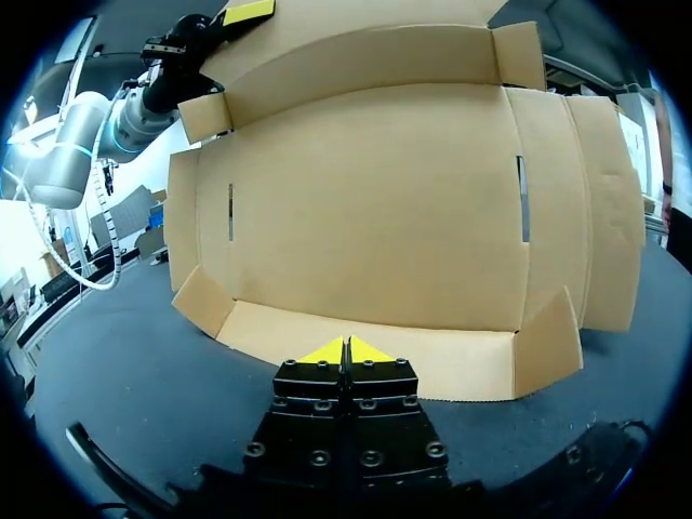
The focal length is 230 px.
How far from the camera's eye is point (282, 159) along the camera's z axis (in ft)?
0.444

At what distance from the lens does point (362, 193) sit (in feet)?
0.390

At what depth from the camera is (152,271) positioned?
310 millimetres

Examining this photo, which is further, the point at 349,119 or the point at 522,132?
the point at 349,119

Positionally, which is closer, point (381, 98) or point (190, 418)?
point (190, 418)

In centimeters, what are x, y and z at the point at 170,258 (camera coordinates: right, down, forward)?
(-17.5, -0.1, 17.5)

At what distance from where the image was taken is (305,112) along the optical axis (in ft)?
0.413

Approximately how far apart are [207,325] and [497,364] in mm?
187

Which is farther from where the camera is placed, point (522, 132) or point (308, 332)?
point (308, 332)

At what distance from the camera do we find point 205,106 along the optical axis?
0.118m

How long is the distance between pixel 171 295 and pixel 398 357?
260mm

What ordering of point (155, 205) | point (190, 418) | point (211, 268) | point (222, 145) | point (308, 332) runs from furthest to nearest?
point (155, 205), point (211, 268), point (222, 145), point (308, 332), point (190, 418)

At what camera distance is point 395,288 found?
120mm

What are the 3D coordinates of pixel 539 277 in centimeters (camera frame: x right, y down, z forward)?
(9.7, 0.9, 8.5)

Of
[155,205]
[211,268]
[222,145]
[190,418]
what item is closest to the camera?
[190,418]

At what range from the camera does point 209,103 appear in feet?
0.393

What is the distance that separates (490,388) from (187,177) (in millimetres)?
272

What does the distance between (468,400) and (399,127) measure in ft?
0.460

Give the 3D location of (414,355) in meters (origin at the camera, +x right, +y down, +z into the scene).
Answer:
(0.034, 0.049, 0.106)

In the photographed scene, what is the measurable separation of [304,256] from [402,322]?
0.070 metres

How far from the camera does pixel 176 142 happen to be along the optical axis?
2.361m

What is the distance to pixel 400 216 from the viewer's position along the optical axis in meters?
0.113

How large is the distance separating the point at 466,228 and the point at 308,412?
0.345ft
